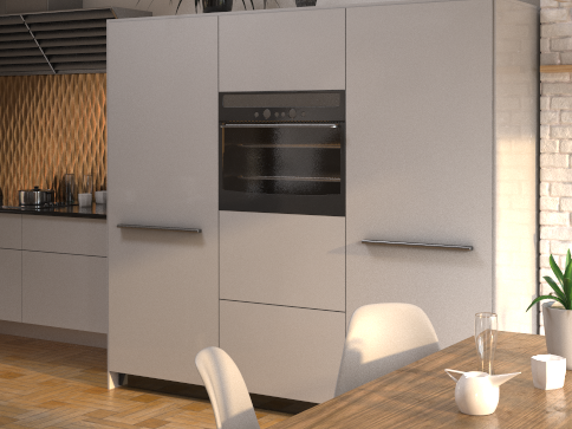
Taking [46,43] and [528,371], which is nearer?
[528,371]

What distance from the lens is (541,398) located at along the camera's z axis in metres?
2.63

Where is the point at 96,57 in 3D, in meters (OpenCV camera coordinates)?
(-1.19, -0.99, 6.62)

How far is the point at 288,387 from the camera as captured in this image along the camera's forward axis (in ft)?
17.0

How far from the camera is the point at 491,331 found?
2.74 m

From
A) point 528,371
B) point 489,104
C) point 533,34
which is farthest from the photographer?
point 533,34

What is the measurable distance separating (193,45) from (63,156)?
1973 mm

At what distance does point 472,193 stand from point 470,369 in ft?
5.69

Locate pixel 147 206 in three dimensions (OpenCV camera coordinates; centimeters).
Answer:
(-73, -5, 560)

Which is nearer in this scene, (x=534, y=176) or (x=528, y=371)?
(x=528, y=371)

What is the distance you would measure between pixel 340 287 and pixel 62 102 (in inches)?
112

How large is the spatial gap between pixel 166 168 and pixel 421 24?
1627 millimetres

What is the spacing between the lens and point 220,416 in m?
2.87

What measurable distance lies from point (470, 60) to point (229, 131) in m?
1.35

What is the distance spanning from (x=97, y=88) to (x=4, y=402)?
215 centimetres

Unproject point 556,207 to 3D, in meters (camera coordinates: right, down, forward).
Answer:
(1.27, -0.03, 4.87)

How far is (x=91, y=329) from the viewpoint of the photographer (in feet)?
20.1

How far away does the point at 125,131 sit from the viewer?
565 centimetres

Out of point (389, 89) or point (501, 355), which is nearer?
point (501, 355)

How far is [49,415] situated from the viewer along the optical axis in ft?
17.6

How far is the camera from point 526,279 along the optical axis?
4.87 metres

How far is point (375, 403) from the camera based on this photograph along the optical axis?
8.56 feet

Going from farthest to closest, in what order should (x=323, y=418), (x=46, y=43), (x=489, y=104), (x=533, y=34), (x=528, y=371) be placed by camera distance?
1. (x=46, y=43)
2. (x=533, y=34)
3. (x=489, y=104)
4. (x=528, y=371)
5. (x=323, y=418)
